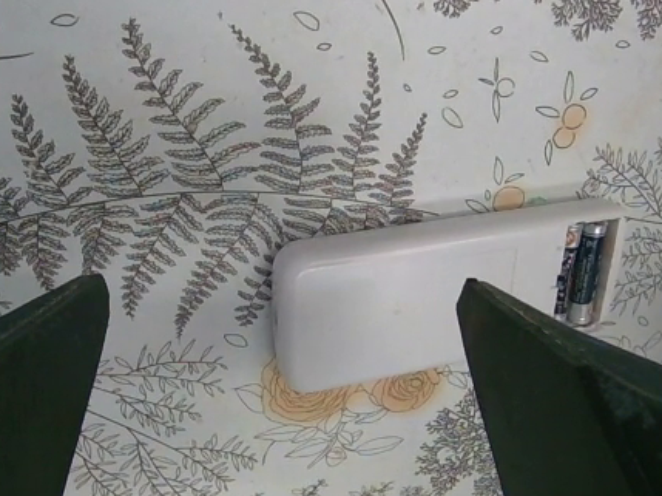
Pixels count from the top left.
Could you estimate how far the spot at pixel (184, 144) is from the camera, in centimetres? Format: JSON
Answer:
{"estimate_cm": 17.8}
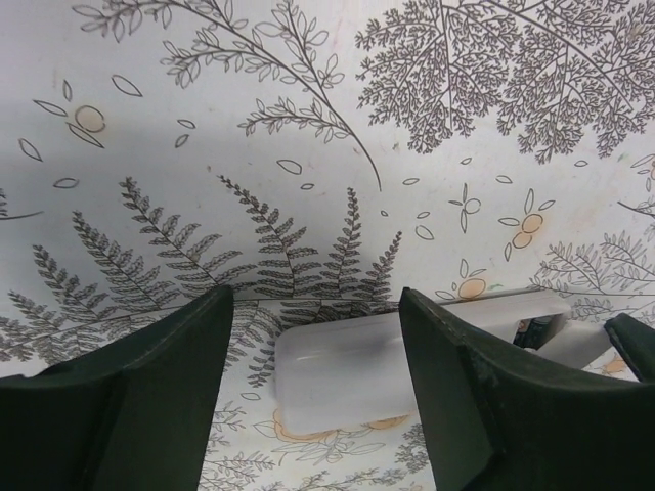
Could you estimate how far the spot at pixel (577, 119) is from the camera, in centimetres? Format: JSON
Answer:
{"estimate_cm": 14.4}
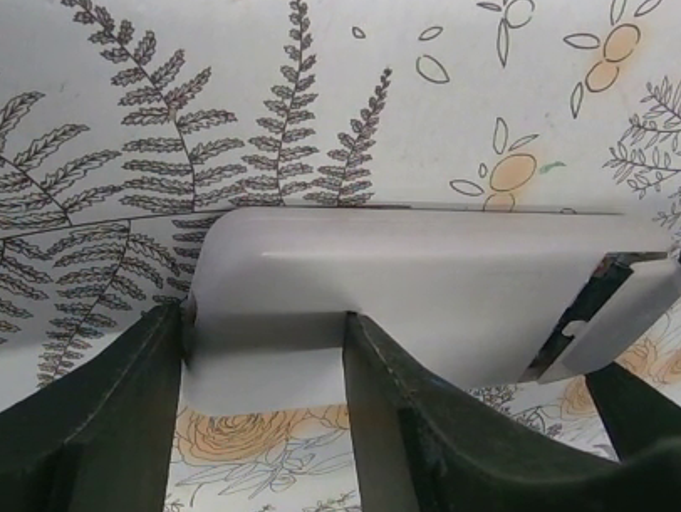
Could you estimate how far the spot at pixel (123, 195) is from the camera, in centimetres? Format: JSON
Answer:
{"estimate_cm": 12.6}
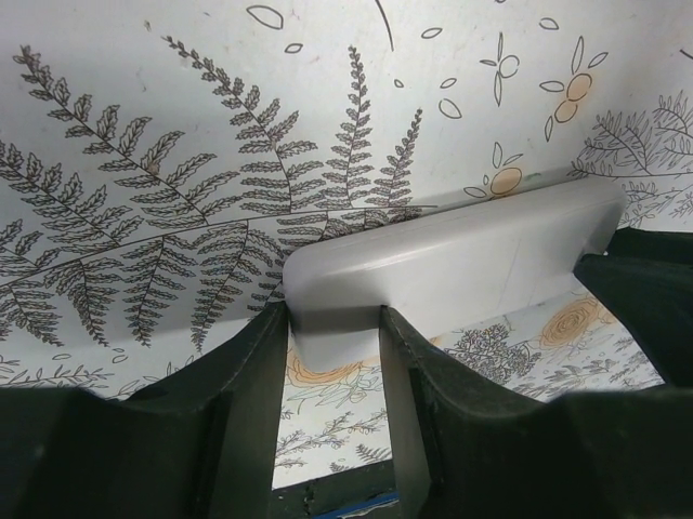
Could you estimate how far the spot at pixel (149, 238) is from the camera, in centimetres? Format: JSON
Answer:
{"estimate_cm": 12.0}
